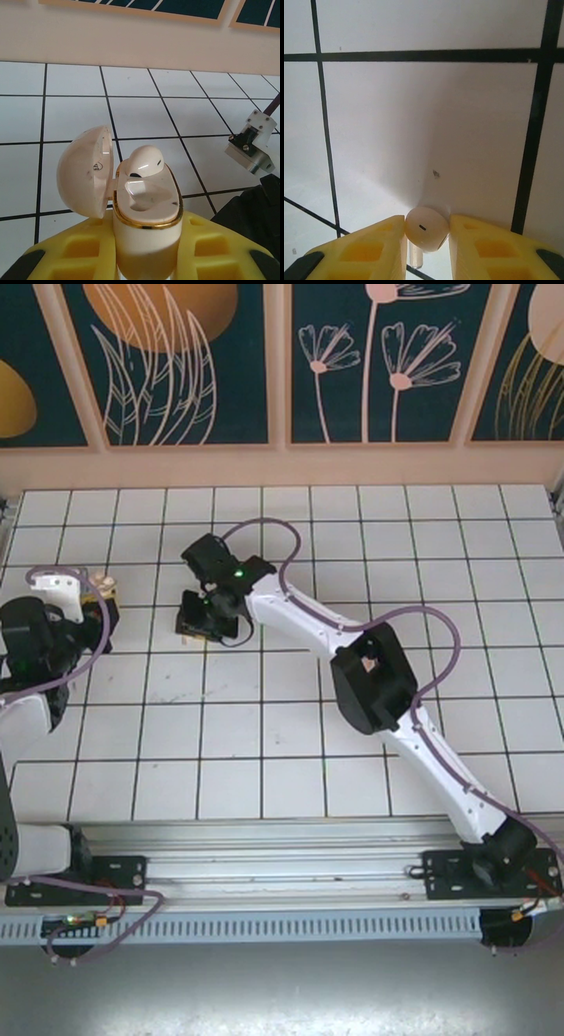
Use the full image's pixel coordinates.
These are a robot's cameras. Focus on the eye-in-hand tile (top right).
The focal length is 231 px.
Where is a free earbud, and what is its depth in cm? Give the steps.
Position in the image: (425, 226)
Edges: (406, 217), (445, 240)
Size in the image = sqrt((445 - 406)^2 + (240 - 217)^2) = 45 px
Physical size ≈ 1.8 cm
Depth = focal length * physical size / size in the image = 231 * 1.8 / 45 = 9.2 cm
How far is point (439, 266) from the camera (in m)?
0.103
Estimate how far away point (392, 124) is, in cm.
9.7
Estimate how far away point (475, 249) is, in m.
0.064
